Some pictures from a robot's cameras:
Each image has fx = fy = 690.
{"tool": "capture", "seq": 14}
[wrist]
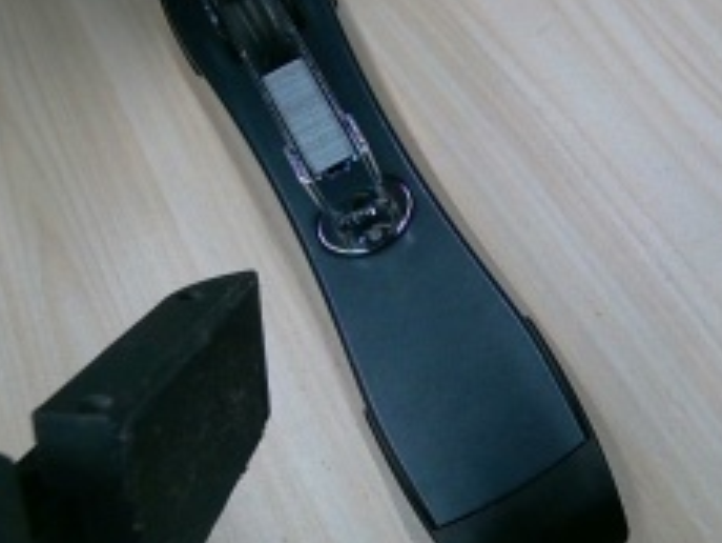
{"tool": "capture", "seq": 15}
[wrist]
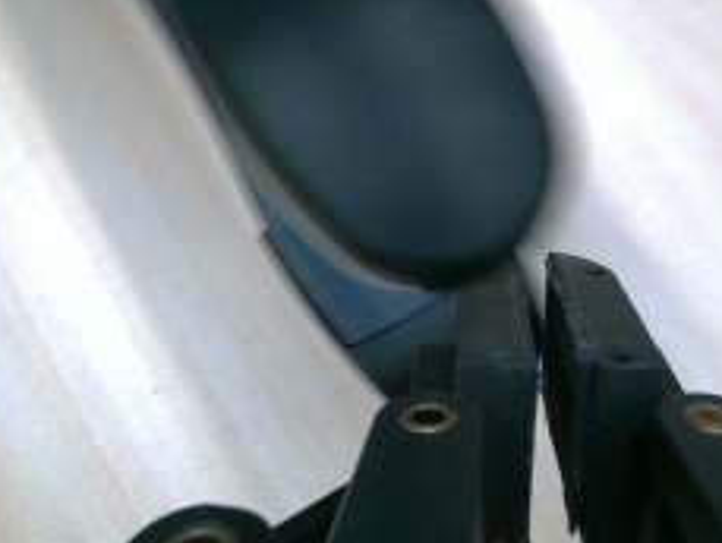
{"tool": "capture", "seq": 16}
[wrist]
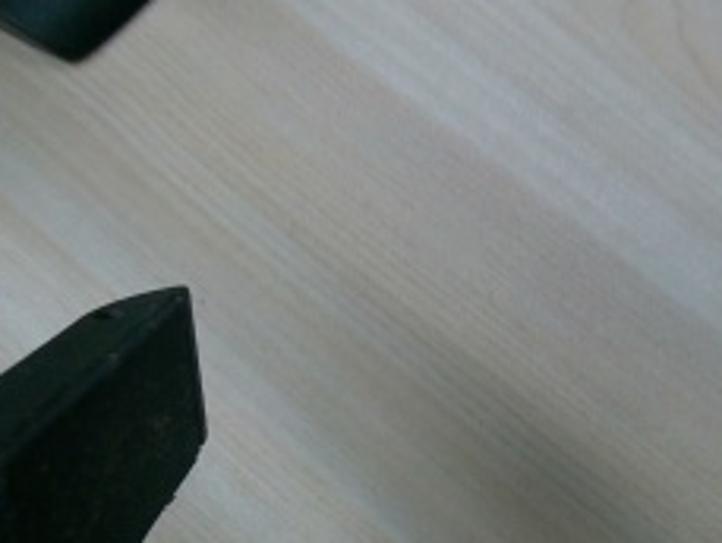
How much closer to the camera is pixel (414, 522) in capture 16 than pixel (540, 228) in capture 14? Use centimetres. 5.0 cm
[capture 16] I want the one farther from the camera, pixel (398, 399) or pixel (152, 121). pixel (152, 121)
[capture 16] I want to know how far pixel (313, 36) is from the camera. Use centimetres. approx. 18.0 cm
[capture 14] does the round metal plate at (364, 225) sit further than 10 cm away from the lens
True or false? true
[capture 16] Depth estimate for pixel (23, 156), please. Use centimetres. approx. 18.4 cm
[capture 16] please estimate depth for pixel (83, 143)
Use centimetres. approx. 18.3 cm
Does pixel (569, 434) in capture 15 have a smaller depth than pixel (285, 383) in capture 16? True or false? true
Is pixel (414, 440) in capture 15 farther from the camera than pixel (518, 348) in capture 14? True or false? false
